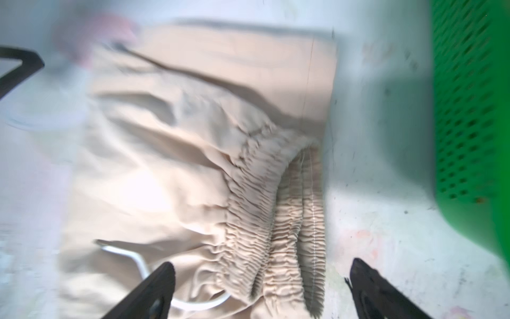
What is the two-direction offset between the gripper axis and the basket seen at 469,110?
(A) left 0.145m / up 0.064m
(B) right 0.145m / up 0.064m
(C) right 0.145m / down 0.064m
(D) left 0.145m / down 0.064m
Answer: B
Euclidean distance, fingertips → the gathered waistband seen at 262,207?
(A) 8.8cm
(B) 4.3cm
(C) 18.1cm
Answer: B
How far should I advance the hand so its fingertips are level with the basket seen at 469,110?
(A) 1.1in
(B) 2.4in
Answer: B
